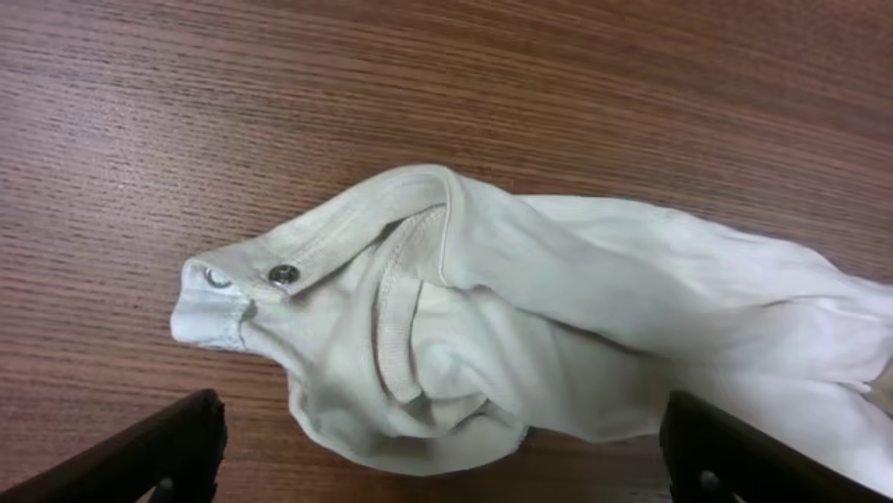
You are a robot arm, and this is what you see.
sideways alignment to the cream cloth @ (489,313)	right: 16 mm
range to the cream cloth @ (489,313)	167 mm
